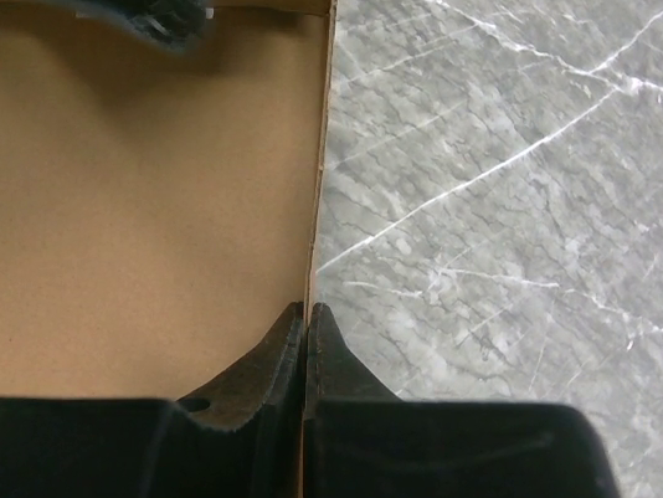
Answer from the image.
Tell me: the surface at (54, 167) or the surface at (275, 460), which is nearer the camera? The surface at (275, 460).
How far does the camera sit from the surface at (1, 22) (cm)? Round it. 16cm.
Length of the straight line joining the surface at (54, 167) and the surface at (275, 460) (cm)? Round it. 14cm.
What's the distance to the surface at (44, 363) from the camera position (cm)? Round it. 16cm.
